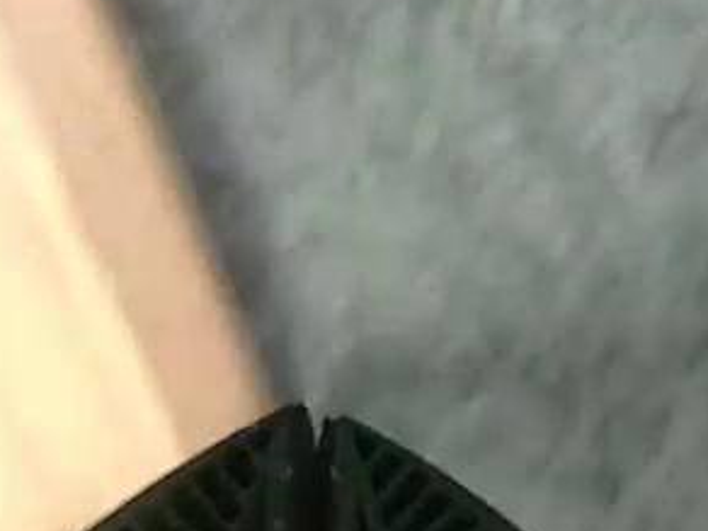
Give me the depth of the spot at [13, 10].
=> Approximately 11 cm.
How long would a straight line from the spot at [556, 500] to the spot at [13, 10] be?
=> That's roughly 8 cm.
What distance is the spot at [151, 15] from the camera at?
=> It's roughly 12 cm from the lens.
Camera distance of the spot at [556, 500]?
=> 14 cm.
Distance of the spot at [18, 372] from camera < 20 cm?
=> yes
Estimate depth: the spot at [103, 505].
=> About 13 cm from the camera.
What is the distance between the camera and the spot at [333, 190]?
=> Maybe 12 cm.
